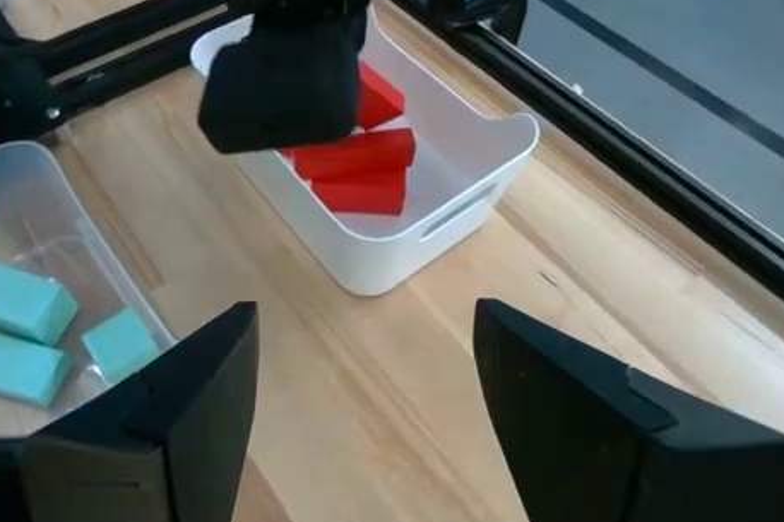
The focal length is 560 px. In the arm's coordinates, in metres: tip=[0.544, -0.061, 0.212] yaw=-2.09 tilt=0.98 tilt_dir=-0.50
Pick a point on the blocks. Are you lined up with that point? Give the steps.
Blocks: at (351, 166)
Spot straight below the gripper: (355, 509)
Offset right in the image: about 0.004 m
Offset up in the image: about 0.192 m
Image right, in the arm's axes = (cos(yaw), sin(yaw)) = (cos(-2.09), sin(-2.09)) = (-0.496, -0.868)
Image up, in the arm's axes = (-sin(yaw), cos(yaw)) = (0.868, -0.496)
Move = offset right * image right + offset up * image up = 0.004 * (-0.496, -0.868) + 0.192 * (0.868, -0.496) = (0.165, -0.099) m
New position = tip + move = (0.544, -0.061) + (0.165, -0.099) = (0.709, -0.160) m
Length of the move = sqrt(0.165^2 + (-0.099)^2) = 0.192 m
Lined up (within 0.02 m)? 0.192 >= 0.02, so no
